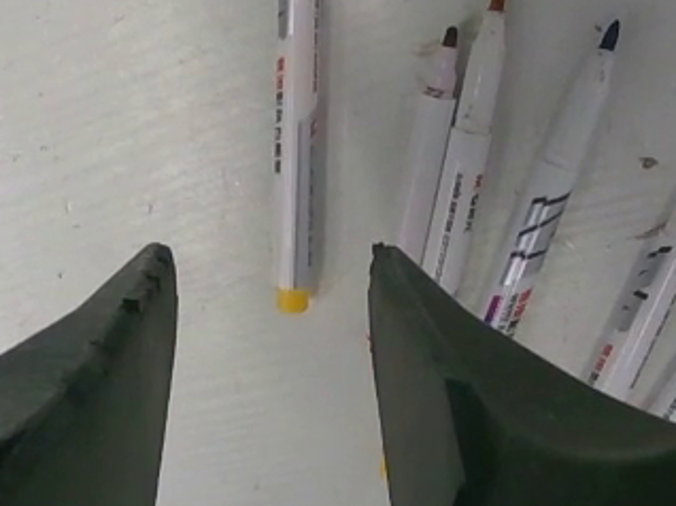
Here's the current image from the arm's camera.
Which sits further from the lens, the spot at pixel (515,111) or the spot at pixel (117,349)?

The spot at pixel (515,111)

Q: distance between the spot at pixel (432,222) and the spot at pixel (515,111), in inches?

1.3in

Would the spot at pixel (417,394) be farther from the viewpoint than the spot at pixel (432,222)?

No

